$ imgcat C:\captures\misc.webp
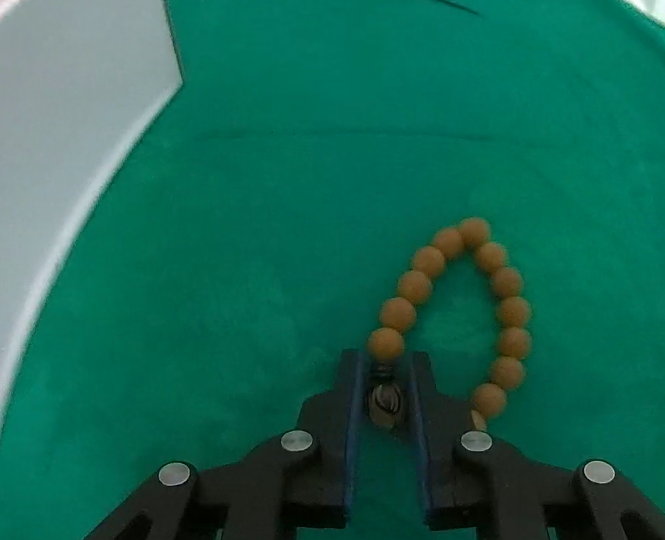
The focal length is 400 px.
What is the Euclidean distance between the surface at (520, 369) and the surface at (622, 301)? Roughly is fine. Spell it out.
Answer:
Seven centimetres
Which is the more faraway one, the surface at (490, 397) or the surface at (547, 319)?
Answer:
The surface at (547, 319)
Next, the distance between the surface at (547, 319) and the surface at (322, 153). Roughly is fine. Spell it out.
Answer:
Twelve centimetres
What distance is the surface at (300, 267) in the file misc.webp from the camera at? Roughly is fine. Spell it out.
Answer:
Fifteen centimetres
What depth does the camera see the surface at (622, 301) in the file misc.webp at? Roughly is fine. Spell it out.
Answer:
Fourteen centimetres
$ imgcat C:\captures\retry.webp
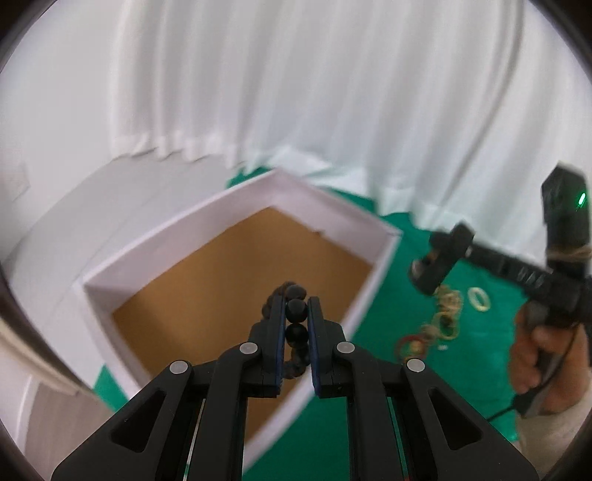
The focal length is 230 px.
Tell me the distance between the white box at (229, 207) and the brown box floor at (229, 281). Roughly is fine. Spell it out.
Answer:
Fourteen centimetres
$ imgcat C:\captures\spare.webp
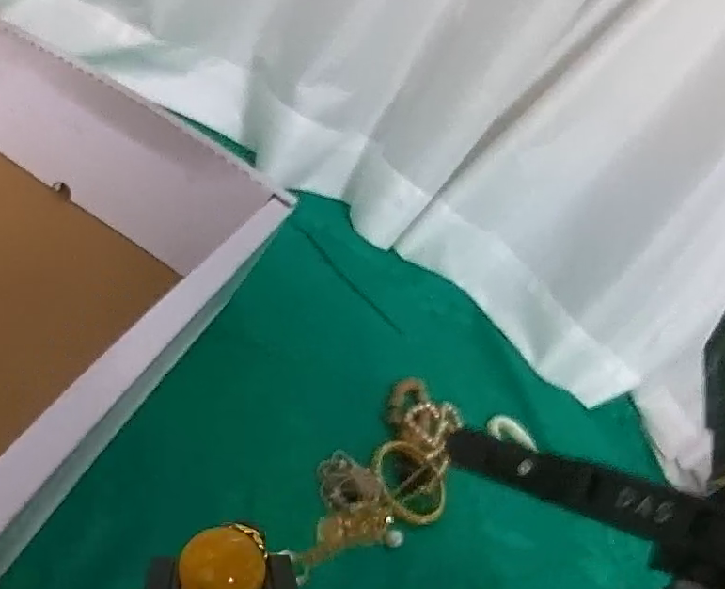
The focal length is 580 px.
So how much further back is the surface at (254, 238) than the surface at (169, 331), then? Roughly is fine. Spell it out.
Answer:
Ten centimetres
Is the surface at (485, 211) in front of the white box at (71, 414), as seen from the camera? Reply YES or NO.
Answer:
NO
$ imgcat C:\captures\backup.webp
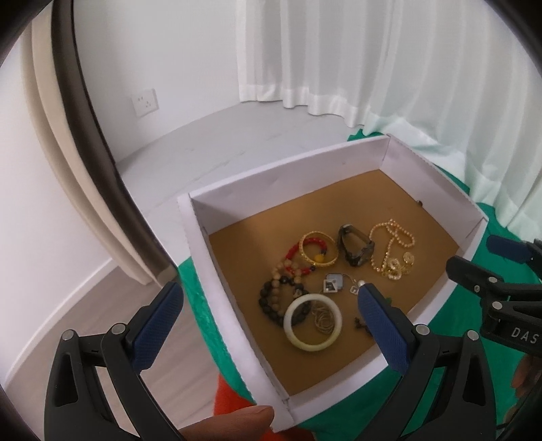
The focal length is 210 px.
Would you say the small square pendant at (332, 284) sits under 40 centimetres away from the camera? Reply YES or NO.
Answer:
YES
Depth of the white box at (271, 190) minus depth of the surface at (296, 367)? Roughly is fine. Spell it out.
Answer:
Fourteen centimetres
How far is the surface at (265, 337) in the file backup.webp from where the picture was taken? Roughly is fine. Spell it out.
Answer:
Twenty-five centimetres
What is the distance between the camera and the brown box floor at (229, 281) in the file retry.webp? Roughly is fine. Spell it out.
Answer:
Thirty-six centimetres
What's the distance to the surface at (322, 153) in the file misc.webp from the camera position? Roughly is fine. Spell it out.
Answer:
Seventeen centimetres
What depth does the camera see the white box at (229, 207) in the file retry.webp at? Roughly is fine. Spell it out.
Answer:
Forty-two centimetres
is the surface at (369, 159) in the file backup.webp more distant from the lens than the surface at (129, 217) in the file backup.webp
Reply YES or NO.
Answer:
NO
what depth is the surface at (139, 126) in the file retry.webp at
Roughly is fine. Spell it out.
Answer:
Sixty-one centimetres
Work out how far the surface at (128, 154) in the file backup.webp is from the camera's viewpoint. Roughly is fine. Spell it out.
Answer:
Sixty-three centimetres
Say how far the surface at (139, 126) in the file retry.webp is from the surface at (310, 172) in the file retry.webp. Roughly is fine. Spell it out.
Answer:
Sixty-six centimetres
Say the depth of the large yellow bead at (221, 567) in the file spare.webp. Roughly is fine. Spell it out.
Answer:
Ten centimetres
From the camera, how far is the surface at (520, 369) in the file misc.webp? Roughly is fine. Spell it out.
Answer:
Twelve centimetres
